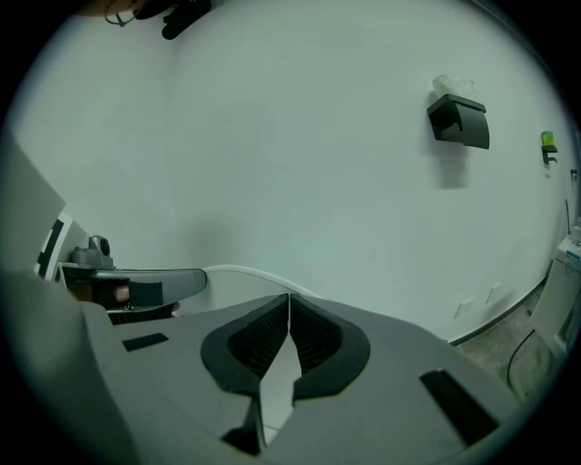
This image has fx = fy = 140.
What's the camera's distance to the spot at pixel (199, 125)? 16.0 in, roughly.
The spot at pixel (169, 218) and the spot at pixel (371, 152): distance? 32.5 in
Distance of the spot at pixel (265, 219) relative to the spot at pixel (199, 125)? Straight line: 18.9 in.
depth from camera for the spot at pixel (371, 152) I'd estimate 12.1 in.
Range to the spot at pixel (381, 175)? Depth: 12.4 in.
